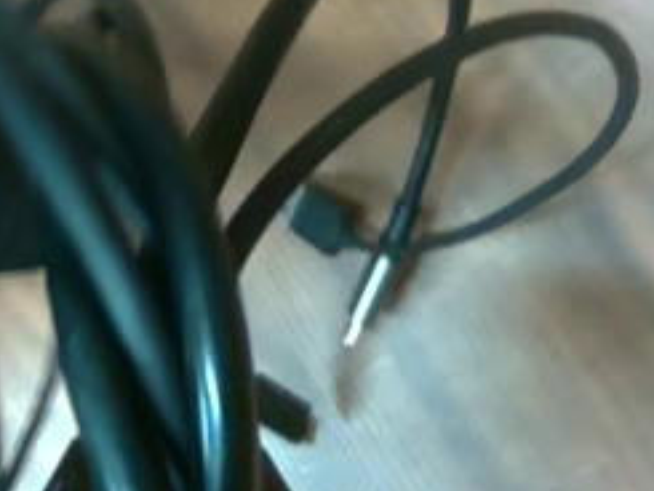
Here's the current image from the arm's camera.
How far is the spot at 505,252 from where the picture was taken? It's roughly 9.7 in from the lens.
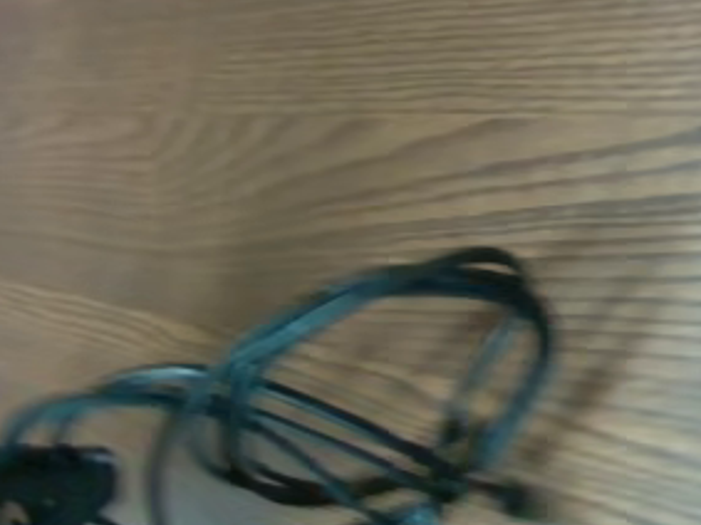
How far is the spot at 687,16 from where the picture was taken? It's roughly 11.5 in from the lens.
